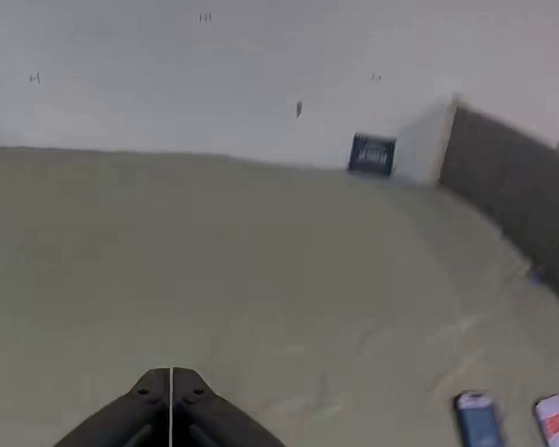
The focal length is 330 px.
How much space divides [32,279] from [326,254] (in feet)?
1.763

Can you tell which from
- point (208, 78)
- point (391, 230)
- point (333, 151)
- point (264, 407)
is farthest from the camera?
point (333, 151)

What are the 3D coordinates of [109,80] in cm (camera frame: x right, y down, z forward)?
(-56.6, -51.4, 97.5)

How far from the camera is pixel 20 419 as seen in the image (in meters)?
0.234

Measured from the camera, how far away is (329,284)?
57.1cm

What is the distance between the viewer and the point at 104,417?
6.8cm

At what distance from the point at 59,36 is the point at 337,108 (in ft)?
3.376

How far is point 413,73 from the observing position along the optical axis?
3.682 feet

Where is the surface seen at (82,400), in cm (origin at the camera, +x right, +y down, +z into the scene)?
(-20.4, 20.2, 28.5)

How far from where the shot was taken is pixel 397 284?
605 mm

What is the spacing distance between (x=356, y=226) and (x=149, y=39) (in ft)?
2.862

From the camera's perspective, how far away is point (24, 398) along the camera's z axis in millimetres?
256

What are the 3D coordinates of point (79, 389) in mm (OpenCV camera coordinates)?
(-213, 195, 295)

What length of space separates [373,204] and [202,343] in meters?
0.675

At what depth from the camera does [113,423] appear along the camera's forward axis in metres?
0.067

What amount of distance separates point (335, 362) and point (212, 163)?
2.577 ft

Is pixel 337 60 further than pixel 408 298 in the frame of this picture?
Yes

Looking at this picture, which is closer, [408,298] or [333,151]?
[408,298]

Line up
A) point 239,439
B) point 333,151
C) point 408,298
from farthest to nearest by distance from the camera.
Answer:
point 333,151 → point 408,298 → point 239,439

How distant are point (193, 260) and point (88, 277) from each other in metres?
0.183

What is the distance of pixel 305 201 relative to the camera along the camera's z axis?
88.5cm

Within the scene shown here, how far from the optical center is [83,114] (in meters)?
1.011
